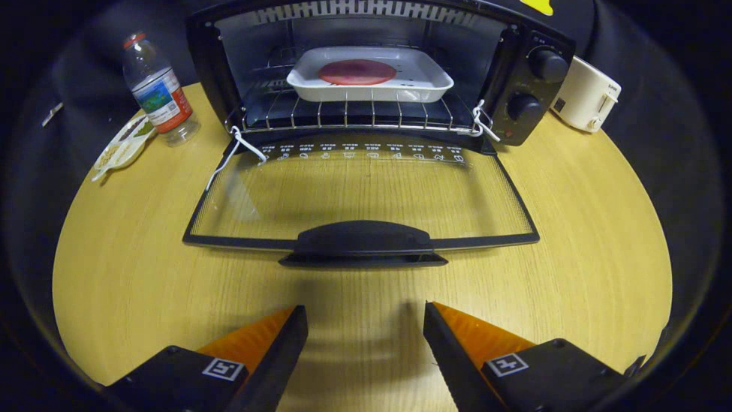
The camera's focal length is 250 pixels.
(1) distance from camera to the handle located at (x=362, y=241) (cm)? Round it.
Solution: 16 centimetres
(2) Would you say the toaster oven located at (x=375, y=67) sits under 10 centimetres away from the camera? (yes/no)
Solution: no
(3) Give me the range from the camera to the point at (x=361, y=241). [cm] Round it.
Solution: 16 centimetres
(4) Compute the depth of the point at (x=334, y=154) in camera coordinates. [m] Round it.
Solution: 0.25 metres
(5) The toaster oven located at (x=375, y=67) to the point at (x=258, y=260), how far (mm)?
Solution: 254 millimetres
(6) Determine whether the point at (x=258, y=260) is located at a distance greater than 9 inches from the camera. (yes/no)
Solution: no
